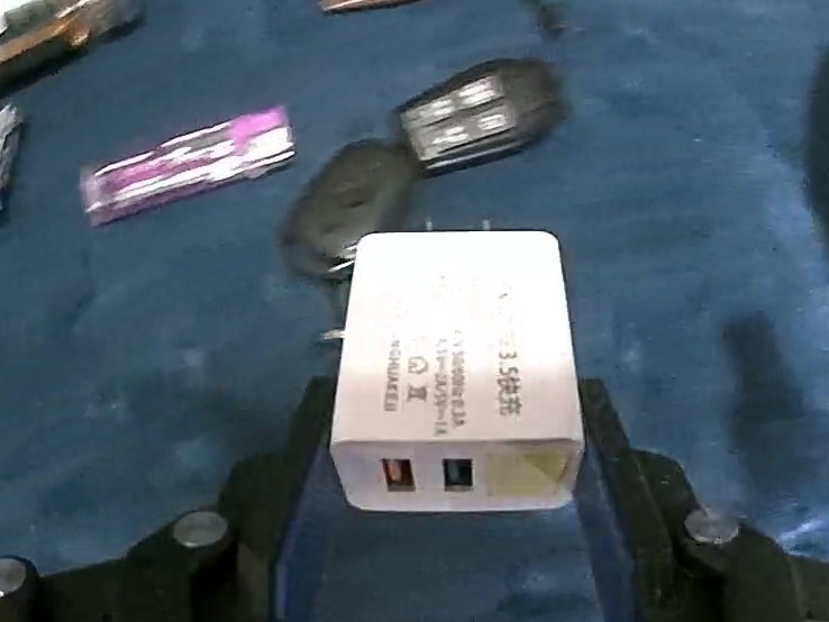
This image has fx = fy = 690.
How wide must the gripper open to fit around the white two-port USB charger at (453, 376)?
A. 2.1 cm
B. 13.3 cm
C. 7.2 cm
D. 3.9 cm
D
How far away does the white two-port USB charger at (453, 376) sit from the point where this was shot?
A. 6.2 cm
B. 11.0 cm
B
